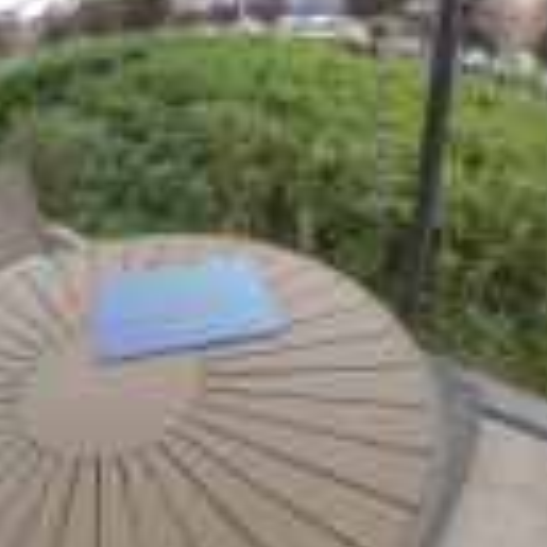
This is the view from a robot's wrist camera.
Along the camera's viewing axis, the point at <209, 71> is 2.50 m out.
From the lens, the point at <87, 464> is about 0.43 m away.
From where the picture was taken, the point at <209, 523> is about 0.38 m away.
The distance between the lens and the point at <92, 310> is 0.68 m.
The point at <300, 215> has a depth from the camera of 2.06 m.
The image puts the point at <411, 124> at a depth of 1.86 m.
